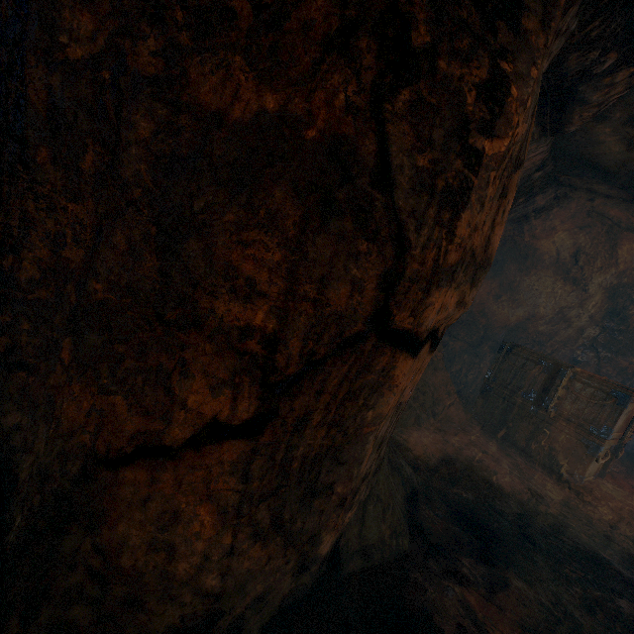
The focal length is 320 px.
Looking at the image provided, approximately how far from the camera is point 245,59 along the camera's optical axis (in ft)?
4.15

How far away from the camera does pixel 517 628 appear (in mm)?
2143

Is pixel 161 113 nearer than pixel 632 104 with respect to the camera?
Yes

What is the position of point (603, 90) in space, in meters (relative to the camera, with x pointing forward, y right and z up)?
(3.45, 3.12, 2.47)

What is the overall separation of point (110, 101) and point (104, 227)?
0.55 meters

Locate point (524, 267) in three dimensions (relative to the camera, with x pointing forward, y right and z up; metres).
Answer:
(8.98, 5.88, 1.39)

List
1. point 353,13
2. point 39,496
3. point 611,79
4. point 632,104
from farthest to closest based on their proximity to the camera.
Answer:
point 632,104 > point 611,79 > point 39,496 > point 353,13

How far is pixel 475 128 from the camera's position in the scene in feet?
4.19

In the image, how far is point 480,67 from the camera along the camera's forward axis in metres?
1.25

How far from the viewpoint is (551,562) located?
2.95 m

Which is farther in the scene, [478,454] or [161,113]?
[478,454]

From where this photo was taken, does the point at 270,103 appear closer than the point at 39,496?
Yes

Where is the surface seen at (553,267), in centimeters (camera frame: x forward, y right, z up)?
(892, 665, 138)

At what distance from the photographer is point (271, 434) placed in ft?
4.35

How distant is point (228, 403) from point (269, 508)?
56 centimetres

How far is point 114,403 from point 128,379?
0.36 ft

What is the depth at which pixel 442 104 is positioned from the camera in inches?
48.1

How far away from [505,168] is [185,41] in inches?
60.4

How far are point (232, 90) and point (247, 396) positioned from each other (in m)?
1.24

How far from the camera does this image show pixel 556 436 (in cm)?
553

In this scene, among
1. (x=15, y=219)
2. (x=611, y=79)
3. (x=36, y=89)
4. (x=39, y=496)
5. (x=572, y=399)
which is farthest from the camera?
(x=572, y=399)

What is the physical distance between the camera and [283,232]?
1212 millimetres

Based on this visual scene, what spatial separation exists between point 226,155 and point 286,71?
1.28ft
